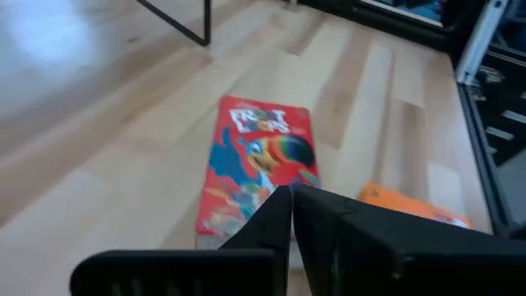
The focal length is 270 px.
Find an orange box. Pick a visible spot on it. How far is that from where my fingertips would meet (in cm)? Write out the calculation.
Where the fingertips would meet: at (290, 197), depth ≈ 11.0 cm
Orange box: at (376, 196), depth ≈ 17.6 cm
Forward = object depth − fingertip depth = 17.6 − 11.0 = 6.6 cm
Right of the fingertips ≈ 6.4 cm
Down from the fingertips ≈ 1.1 cm
Total distance = √(forward² + right² + down²) = √(6.6² + 6.4² + 1.1²) = 9.3 cm
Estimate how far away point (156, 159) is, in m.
0.214
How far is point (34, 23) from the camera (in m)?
0.313
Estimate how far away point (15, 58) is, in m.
0.265
